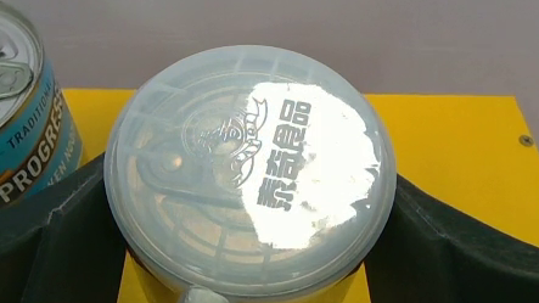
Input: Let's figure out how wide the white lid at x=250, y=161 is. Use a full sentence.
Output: A gripper closing on the white lid at x=250, y=161 needs an opening of about 2.5 in.
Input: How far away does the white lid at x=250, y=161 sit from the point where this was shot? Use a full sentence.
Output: The white lid at x=250, y=161 lies at roughly 4.1 in from the camera.
